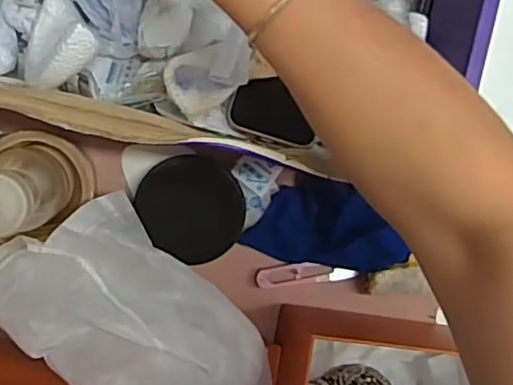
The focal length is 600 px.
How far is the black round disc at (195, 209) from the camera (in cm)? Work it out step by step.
Endpoints: (132, 207), (246, 207)
True size ~ 10.0 cm
Apparent size = 246 - 132 = 114 px
Distance from the camera = focal length * true size / apparent size = 600 * 10.0 / 114 = 52.6 cm
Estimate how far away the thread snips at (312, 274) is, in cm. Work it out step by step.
Endpoints: (255, 280), (355, 271)
True size ~ 9.3 cm
Apparent size = sqrt((355 - 255)**2 + (280 - 271)**2) = 100 px
Distance from the camera = focal length * true size / apparent size = 600 * 9.3 / 100 = 55.8 cm
